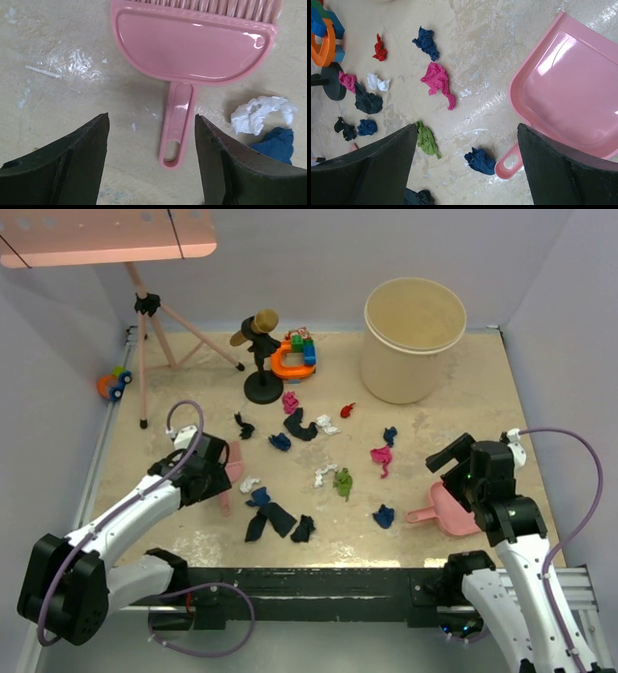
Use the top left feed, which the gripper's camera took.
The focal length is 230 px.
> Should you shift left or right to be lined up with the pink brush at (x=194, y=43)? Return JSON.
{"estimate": "right"}
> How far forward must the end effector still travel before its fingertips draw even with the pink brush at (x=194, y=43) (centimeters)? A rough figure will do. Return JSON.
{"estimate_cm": 6}
